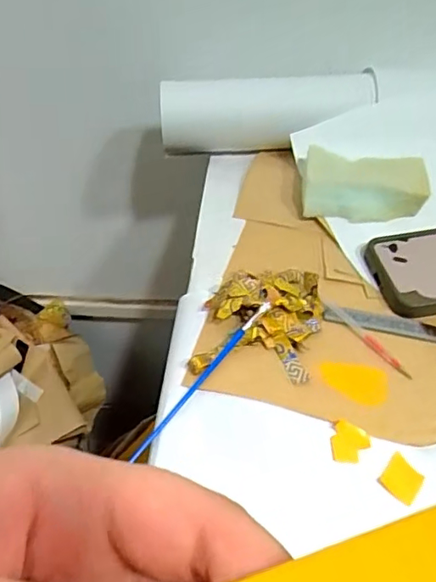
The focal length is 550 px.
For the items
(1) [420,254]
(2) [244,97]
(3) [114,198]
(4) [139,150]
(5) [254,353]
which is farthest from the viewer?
(3) [114,198]

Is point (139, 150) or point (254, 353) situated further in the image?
point (139, 150)

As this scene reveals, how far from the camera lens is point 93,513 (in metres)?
0.13

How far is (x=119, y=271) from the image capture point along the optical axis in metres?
0.83

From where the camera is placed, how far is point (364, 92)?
0.52 meters

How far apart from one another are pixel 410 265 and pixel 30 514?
0.37 meters

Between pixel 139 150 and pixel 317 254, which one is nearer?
pixel 317 254

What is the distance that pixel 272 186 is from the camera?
0.52 m

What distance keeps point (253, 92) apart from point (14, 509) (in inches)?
19.11

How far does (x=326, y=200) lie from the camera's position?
47.7 centimetres

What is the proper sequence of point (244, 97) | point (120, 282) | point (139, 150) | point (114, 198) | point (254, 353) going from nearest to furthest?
1. point (254, 353)
2. point (244, 97)
3. point (139, 150)
4. point (114, 198)
5. point (120, 282)

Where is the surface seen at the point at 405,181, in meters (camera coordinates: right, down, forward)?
(0.159, -0.092, 0.469)

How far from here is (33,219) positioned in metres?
0.76

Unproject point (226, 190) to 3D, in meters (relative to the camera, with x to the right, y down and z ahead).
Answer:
(0.008, -0.094, 0.517)

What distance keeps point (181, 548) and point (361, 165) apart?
1.345 ft

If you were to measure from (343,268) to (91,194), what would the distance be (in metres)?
0.41

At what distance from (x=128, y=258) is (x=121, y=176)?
0.15m

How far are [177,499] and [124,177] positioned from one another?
2.006ft

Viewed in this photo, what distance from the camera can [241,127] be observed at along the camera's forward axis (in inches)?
21.75

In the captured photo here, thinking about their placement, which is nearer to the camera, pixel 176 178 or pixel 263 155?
pixel 263 155

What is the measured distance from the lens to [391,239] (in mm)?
454

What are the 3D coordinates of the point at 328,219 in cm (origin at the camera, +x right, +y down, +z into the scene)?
(9.6, -6.2, 48.1)

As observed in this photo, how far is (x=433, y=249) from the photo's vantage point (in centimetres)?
44.4
